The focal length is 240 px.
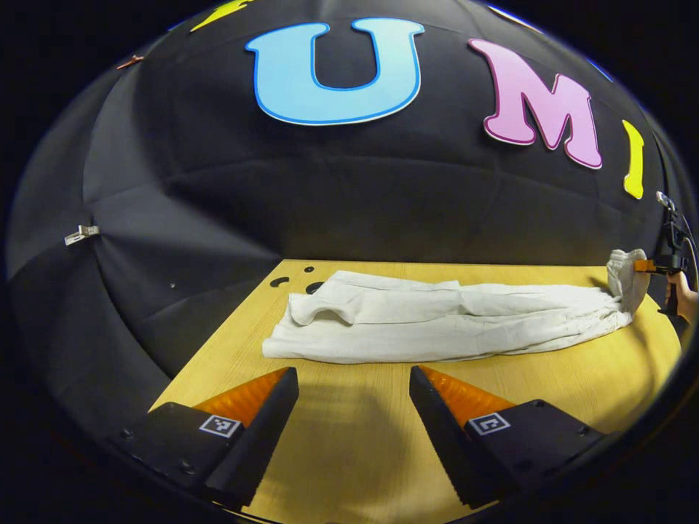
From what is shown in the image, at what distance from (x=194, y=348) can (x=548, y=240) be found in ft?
3.041

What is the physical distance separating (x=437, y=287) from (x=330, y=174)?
29.9cm

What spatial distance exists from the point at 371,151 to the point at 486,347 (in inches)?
14.74

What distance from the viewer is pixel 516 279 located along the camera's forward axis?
406 mm

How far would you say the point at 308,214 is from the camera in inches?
17.76

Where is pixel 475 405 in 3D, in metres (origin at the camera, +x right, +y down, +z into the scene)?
(0.062, 0.079, 0.081)

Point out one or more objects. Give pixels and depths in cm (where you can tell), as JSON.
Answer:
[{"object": "off-white cotton trousers", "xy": [440, 321], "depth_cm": 31.9}, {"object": "light wooden table", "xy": [353, 452]}]

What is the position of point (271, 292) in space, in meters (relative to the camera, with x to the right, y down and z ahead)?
(-0.154, 0.069, 0.439)

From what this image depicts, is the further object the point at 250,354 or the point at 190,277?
the point at 190,277

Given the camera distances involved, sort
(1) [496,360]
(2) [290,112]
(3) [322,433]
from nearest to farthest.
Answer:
(3) [322,433], (1) [496,360], (2) [290,112]

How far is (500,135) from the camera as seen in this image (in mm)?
261

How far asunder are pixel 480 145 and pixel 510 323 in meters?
0.326

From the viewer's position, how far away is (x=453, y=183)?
35.4 cm

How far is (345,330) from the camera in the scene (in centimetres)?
32.2

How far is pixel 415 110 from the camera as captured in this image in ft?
0.909

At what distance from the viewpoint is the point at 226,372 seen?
0.780ft

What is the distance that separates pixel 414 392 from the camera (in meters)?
0.125

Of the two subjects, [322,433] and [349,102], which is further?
[349,102]
